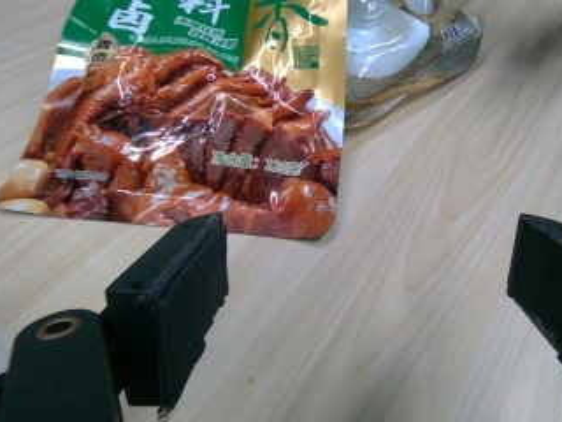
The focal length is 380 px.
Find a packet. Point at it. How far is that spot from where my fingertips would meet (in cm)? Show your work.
Where the fingertips would meet: at (368, 236), depth ~ 11.4 cm
Packet: at (188, 127), depth ~ 18.9 cm
Forward = object depth - fingertip depth = 18.9 - 11.4 = 7.5 cm
Right of the fingertips ~ -8.3 cm
Down from the fingertips ~ -4.9 cm
Distance = sqrt(forward**2 + right**2 + down**2) = sqrt(7.5**2 + (-8.3)**2 + (-4.9)**2) = 12.2 cm
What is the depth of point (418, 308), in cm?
15.5
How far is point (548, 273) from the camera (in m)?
0.082
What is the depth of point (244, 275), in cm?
16.3
